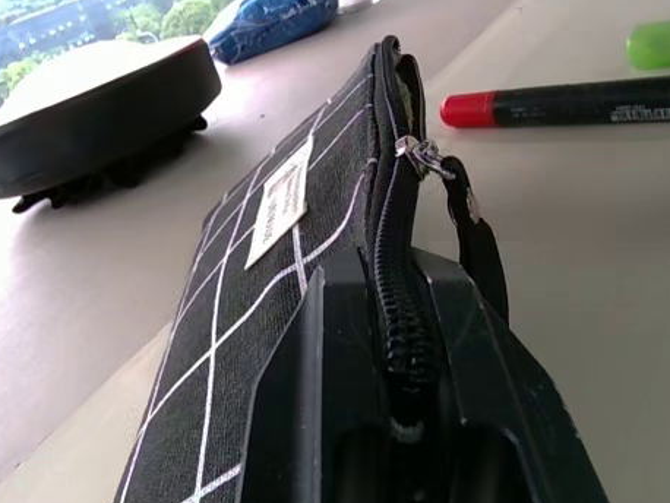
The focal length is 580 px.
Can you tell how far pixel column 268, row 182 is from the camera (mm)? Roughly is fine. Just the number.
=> 188
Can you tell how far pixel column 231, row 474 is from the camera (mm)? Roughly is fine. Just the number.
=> 106
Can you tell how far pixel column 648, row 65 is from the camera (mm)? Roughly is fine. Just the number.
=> 272
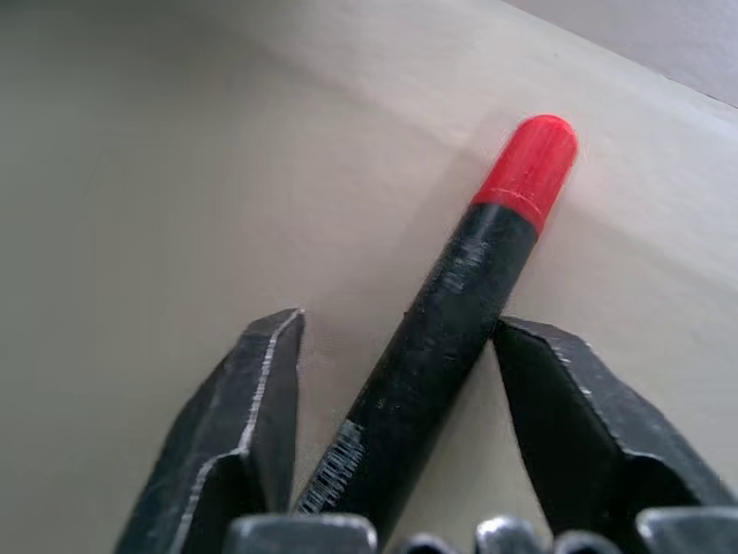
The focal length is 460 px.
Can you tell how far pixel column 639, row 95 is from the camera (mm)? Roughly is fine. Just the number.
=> 130
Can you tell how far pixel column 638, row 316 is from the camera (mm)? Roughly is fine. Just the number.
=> 109
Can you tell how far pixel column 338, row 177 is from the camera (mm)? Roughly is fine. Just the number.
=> 119
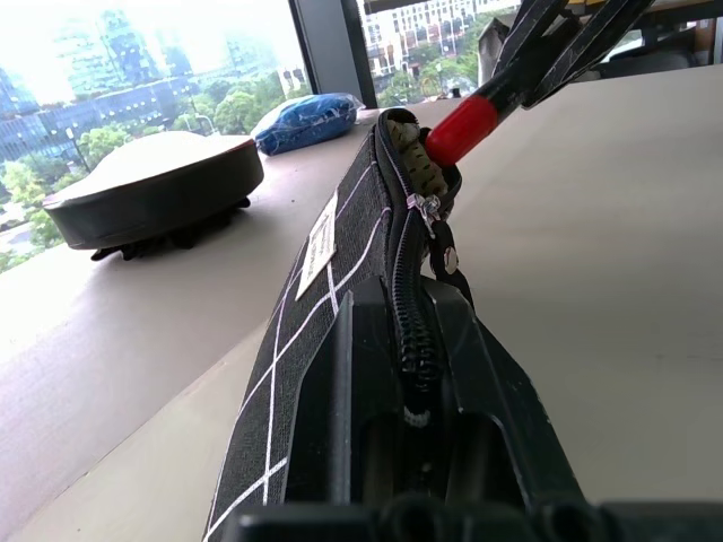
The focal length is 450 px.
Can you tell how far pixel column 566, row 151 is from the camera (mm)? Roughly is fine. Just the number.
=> 378
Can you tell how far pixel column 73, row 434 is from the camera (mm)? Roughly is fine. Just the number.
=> 211
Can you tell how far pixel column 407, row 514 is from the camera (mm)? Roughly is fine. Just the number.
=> 51
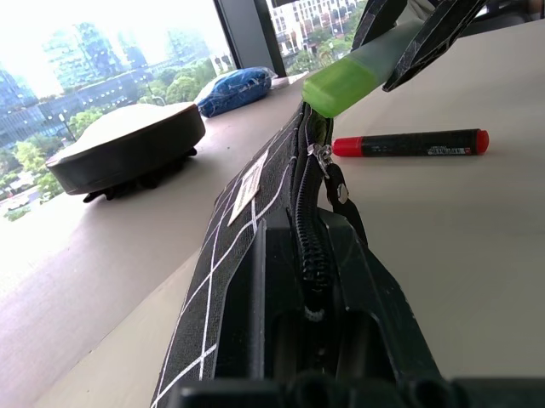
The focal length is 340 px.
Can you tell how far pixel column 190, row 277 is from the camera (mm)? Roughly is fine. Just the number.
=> 223
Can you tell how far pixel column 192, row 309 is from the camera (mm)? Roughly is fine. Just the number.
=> 141
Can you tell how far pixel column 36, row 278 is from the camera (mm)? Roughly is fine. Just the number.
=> 289
